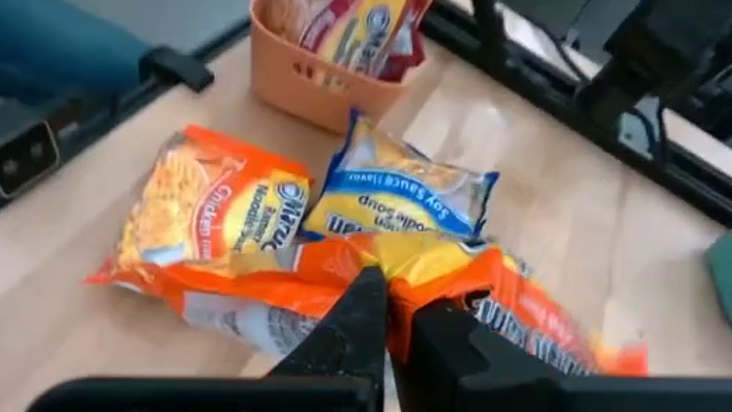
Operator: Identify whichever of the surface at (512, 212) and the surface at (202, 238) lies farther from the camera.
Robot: the surface at (512, 212)
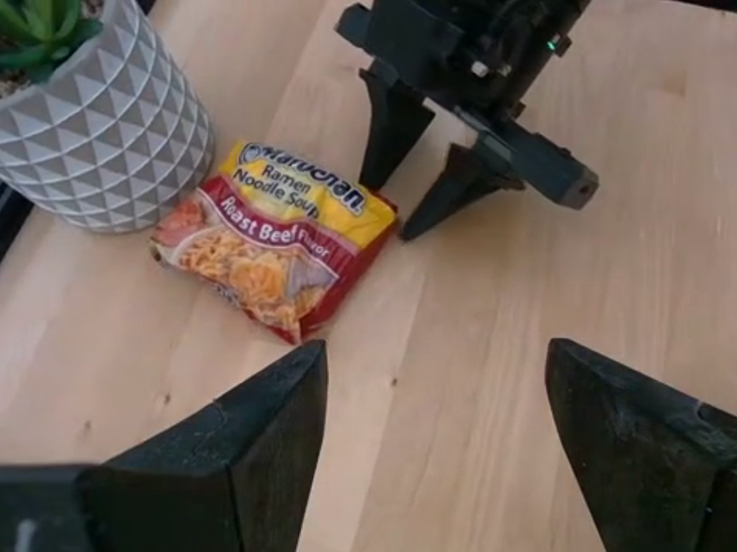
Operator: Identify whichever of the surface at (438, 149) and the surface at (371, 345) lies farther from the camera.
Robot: the surface at (438, 149)
